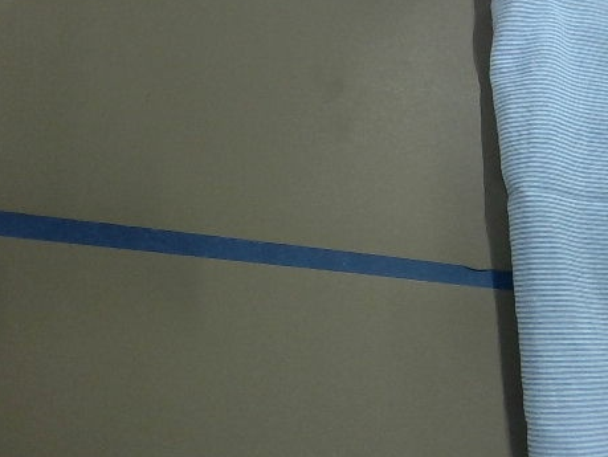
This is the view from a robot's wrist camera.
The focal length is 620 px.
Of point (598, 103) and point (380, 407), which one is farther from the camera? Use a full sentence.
Looking at point (380, 407) and point (598, 103), the one further back is point (598, 103).

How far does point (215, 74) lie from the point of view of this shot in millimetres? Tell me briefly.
Measured from the camera, point (215, 74) is 281 mm away.

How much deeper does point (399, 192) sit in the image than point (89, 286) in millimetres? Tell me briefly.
Depth-wise, point (399, 192) exceeds point (89, 286) by 47 mm.

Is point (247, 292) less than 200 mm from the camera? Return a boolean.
False

